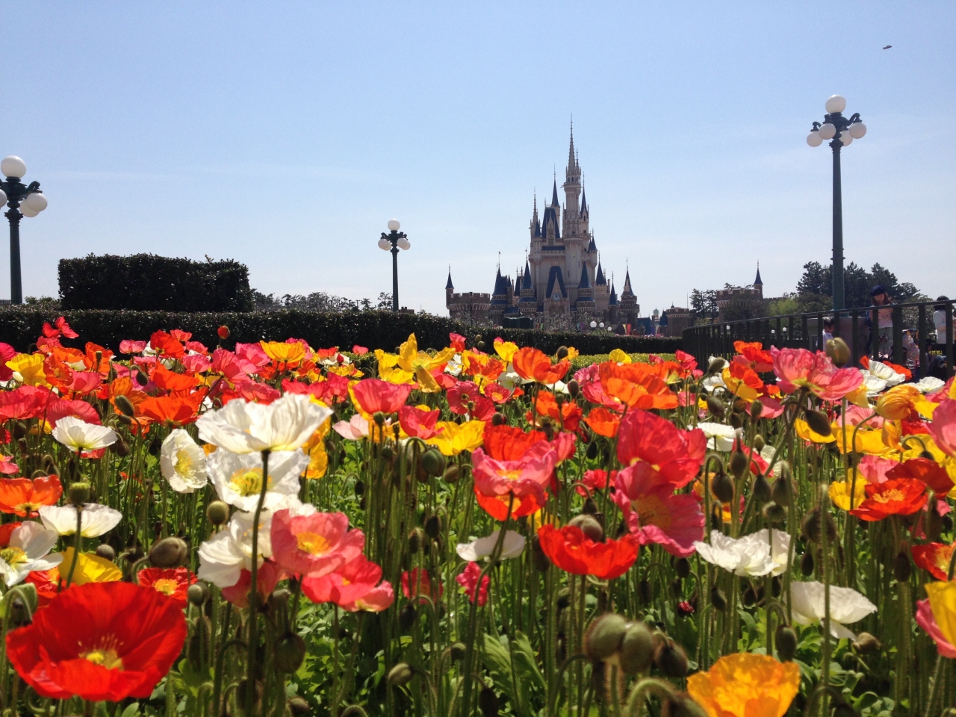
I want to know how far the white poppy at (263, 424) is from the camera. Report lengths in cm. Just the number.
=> 61.6
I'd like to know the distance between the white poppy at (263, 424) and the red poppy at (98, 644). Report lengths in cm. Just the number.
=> 15.5
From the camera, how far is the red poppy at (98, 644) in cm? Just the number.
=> 59.2
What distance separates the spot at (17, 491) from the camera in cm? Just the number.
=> 66.2
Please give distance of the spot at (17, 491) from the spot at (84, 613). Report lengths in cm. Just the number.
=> 11.7
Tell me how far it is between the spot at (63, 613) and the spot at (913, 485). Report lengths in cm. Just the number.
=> 52.6
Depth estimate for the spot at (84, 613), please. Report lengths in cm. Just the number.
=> 59.1
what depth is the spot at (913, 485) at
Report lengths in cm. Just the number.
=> 66.0
